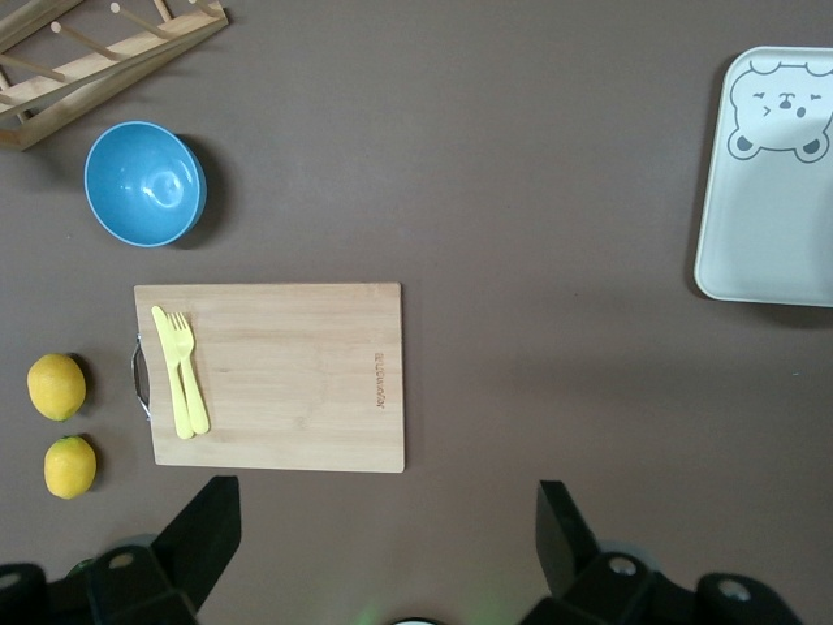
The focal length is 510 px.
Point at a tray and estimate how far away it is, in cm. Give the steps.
Position in the image: (768, 222)
Edge pixels: (763, 47), (763, 302)
Size in the image = 302 - 47 = 255 px
True size ≈ 27.2 cm
Depth = focal length · true size / size in the image = 510 · 27.2 / 255 = 54.4 cm
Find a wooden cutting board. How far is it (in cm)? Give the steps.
Position in the image: (288, 378)
Edge pixels: (148, 380), (403, 377)
Size in the image = √((403 - 148)² + (380 - 377)²) = 255 px
True size ≈ 32.7 cm
Depth = focal length · true size / size in the image = 510 · 32.7 / 255 = 65.4 cm
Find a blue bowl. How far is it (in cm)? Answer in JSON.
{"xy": [145, 182], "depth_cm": 58.5}
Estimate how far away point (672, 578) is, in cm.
63.9
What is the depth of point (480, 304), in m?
0.597
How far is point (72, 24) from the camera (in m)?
0.579
